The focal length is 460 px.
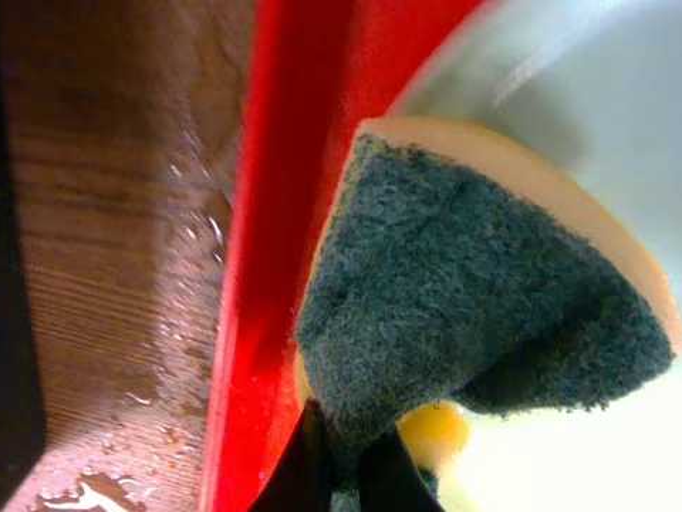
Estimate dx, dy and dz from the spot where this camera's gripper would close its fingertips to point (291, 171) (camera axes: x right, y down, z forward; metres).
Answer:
(-0.012, -0.053, 0.010)

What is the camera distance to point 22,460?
14.3 cm

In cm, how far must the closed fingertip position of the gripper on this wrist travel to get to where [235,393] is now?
4.0

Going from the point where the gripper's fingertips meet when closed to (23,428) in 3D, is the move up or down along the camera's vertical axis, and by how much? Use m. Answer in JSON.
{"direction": "down", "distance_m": 0.019}

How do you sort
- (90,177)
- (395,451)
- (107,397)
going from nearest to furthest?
(395,451) → (90,177) → (107,397)

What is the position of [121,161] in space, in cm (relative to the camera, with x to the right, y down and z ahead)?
(-5.6, -2.4, 11.8)

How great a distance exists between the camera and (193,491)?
0.154 meters

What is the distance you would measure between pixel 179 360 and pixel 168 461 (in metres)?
0.041

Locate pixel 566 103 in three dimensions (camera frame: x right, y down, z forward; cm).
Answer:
(4.2, -2.8, 8.5)

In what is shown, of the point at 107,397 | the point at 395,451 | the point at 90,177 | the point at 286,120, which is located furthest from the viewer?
the point at 107,397

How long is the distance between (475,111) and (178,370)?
10.8 centimetres

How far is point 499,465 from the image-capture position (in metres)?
0.120

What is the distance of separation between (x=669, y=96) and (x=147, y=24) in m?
0.109

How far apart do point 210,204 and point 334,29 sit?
0.167 ft

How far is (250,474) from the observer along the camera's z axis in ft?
0.445

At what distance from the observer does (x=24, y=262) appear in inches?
5.25

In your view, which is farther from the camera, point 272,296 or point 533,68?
point 272,296

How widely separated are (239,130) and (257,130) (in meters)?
0.010

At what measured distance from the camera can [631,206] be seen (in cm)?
9.0

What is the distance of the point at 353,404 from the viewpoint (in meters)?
0.071

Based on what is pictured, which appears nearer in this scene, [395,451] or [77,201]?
[395,451]

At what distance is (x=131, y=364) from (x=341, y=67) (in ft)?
0.346

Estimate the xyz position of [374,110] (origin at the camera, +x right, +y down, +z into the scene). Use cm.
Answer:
(0.7, -3.2, 10.0)

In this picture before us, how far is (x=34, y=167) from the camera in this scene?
12.3 cm

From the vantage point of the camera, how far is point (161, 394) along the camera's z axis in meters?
0.142

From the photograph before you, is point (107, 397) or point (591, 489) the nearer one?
point (591, 489)

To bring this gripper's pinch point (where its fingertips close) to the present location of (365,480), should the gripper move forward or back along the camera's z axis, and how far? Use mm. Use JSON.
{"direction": "back", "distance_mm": 32}
